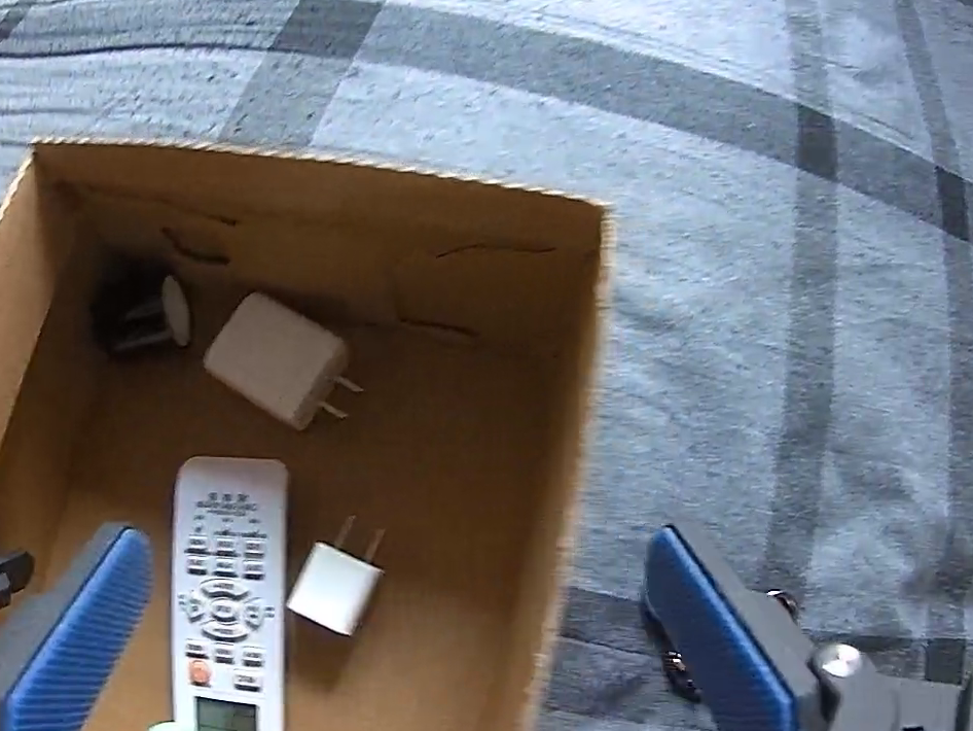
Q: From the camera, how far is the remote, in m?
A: 0.242 m
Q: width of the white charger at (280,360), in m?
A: 0.055 m
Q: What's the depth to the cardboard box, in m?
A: 0.245 m
